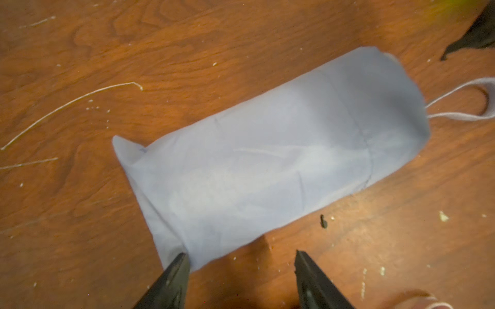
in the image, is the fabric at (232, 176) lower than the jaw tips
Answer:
No
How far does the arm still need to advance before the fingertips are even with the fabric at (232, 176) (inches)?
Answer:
1.2
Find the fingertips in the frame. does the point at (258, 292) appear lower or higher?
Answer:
Lower
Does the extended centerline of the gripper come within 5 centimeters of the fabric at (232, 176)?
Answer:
Yes
